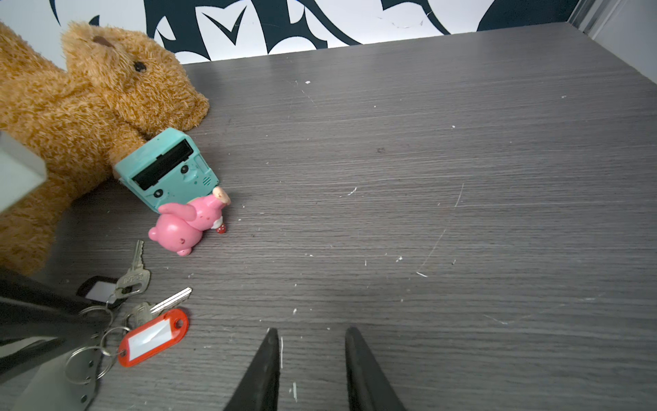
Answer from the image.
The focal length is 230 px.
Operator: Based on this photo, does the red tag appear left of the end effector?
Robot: Yes
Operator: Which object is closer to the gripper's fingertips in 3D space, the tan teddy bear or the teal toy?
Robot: The teal toy
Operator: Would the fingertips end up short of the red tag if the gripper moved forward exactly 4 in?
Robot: No
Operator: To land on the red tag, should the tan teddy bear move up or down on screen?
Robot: Down
